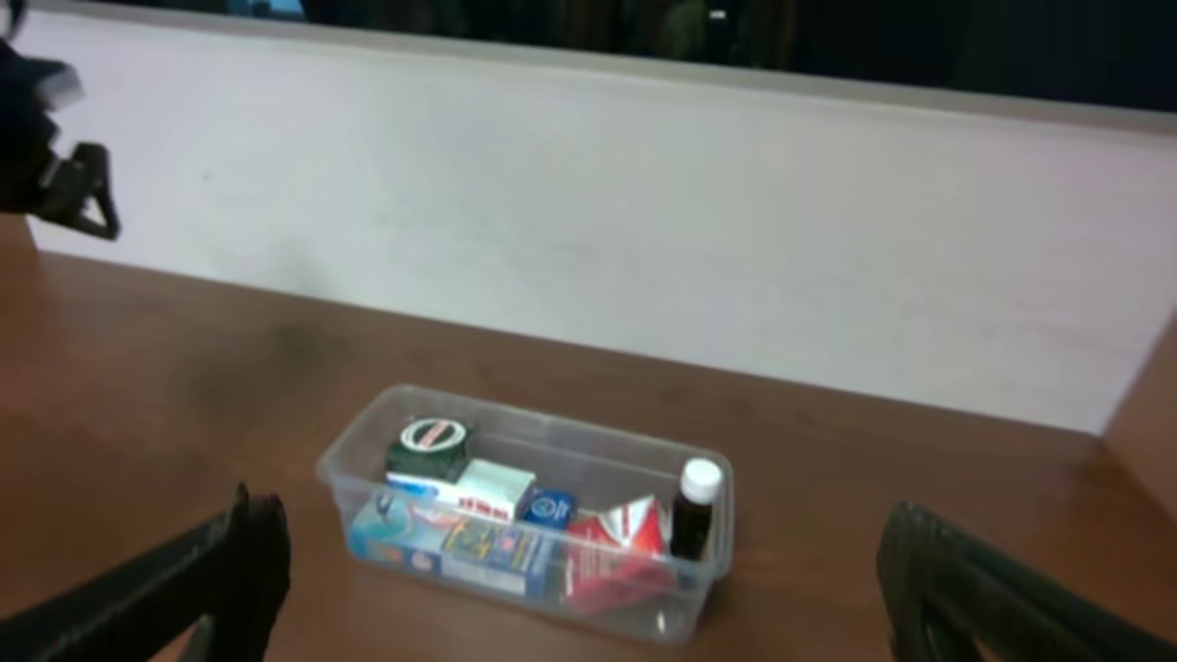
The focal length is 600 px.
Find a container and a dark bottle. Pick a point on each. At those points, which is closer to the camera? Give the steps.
Container: pixel (611, 466), depth ≈ 54.0 cm
Dark bottle: pixel (701, 480), depth ≈ 46.0 cm
Compare the depths: 46.0 < 54.0
Closer: dark bottle
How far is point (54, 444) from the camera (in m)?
0.593
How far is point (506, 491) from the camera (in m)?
0.510
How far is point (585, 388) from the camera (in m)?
0.756
